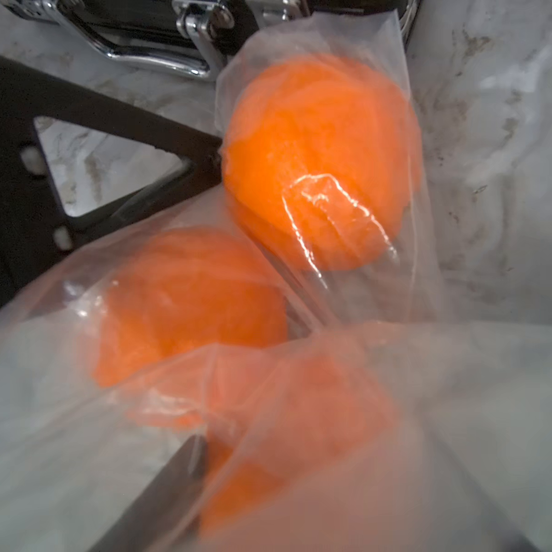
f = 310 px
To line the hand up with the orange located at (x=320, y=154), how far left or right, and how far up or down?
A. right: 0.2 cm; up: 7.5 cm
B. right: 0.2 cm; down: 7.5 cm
A.

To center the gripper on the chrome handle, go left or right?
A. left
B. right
A.

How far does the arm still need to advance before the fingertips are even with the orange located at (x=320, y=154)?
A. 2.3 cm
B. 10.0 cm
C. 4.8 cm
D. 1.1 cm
C.

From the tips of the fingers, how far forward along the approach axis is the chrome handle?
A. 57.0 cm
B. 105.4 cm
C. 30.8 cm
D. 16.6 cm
D.

